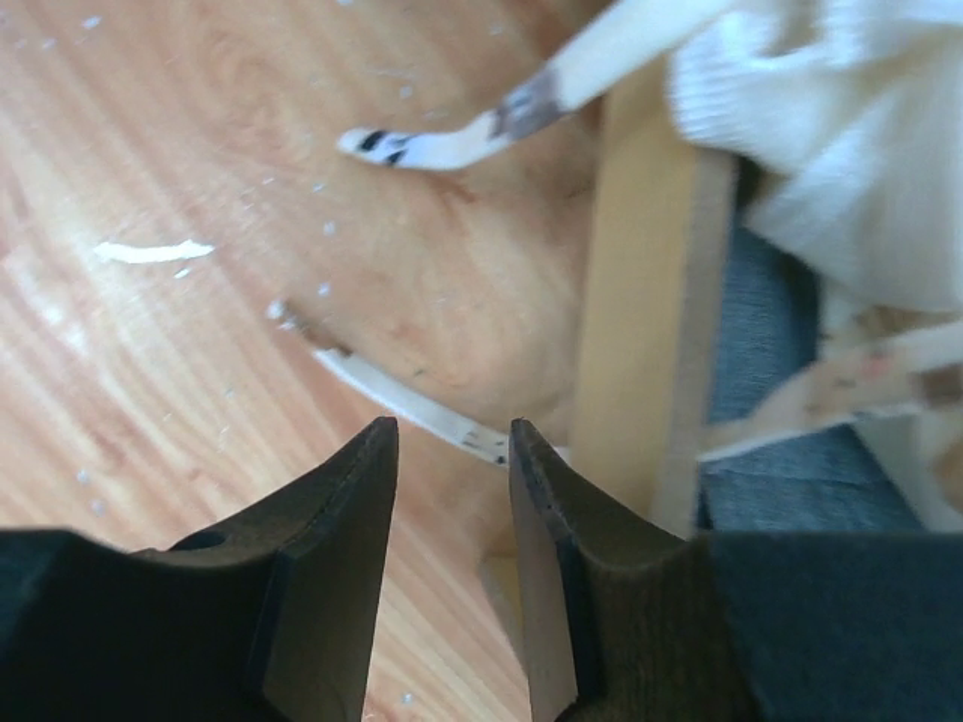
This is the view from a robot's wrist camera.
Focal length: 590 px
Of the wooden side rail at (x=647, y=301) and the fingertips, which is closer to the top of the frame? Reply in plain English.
The wooden side rail at (x=647, y=301) is nearer the top of the frame than the fingertips.
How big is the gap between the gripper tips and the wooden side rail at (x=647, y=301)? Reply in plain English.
Measured from the fingertips, the wooden side rail at (x=647, y=301) is 0.058m away.
